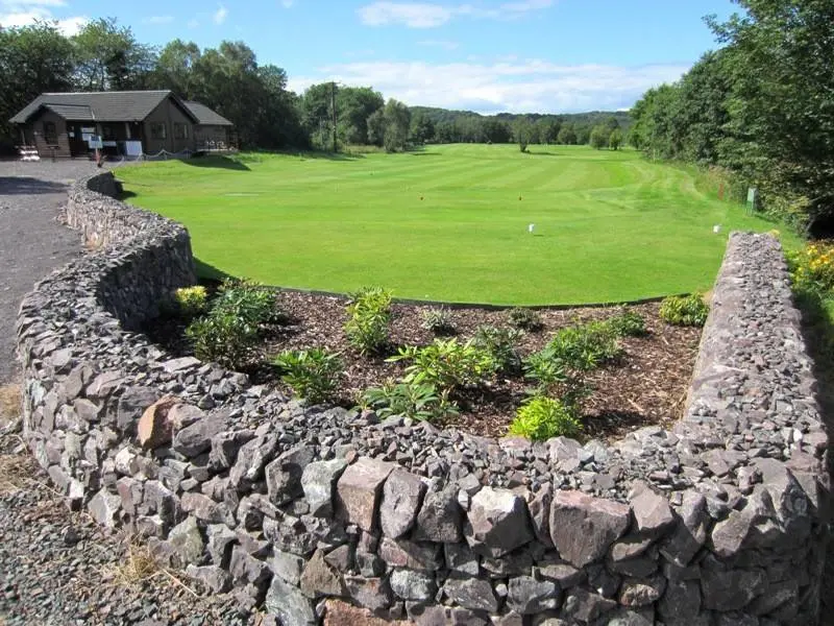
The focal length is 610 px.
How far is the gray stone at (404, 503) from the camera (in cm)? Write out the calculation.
Edges: (408, 471), (389, 537)
True span ≈ 37.6 cm
Apparent span = √((408 - 389)² + (537 - 471)²) = 69 px
Depth = focal length × true span / apparent span = 610 × 37.6 / 69 = 332.4 cm
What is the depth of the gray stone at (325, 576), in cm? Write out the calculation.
Edges: (318, 549), (318, 597)
True span ≈ 28.0 cm
Apparent span = 597 - 549 = 48 px
Depth = focal length × true span / apparent span = 610 × 28.0 / 48 = 355.8 cm
